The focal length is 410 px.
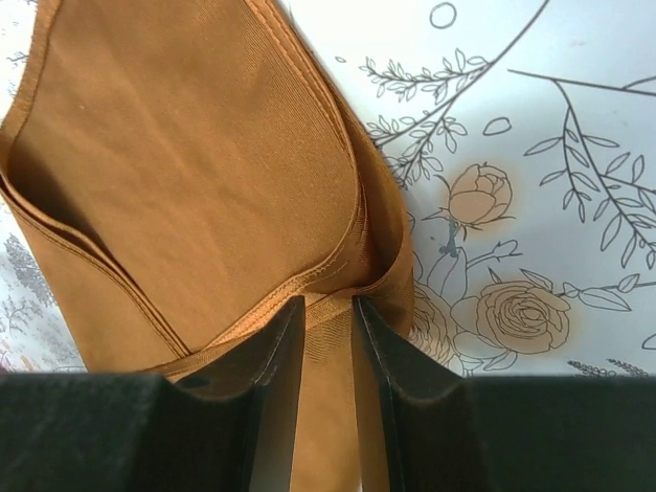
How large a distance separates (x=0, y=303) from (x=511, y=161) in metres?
0.465

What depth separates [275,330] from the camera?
106mm

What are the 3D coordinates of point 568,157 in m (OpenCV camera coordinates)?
(0.059, -0.022, 0.100)

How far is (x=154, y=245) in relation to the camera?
0.204 m

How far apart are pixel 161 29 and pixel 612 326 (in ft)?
0.562

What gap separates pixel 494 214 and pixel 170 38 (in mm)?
124

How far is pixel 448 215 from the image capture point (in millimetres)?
122

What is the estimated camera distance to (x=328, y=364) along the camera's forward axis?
170 millimetres

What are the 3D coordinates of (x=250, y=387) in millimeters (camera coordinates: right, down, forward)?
(-13, 24, 68)

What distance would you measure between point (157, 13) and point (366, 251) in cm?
11.0

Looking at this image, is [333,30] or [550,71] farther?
[333,30]

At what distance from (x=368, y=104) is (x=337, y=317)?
7.8 cm

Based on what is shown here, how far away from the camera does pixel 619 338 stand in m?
0.111

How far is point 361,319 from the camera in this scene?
116mm

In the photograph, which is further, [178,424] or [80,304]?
[80,304]

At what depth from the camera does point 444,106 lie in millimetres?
110

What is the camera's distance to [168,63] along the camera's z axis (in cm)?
15.0

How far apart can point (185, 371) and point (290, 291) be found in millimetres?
113

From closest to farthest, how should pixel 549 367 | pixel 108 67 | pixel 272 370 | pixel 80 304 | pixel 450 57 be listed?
1. pixel 272 370
2. pixel 450 57
3. pixel 549 367
4. pixel 108 67
5. pixel 80 304

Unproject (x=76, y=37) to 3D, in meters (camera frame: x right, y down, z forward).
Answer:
(-0.103, -0.086, 0.169)

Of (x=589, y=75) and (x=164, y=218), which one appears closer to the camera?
(x=589, y=75)

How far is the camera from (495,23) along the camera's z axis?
0.315 feet

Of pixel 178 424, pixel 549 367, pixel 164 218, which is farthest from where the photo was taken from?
pixel 164 218
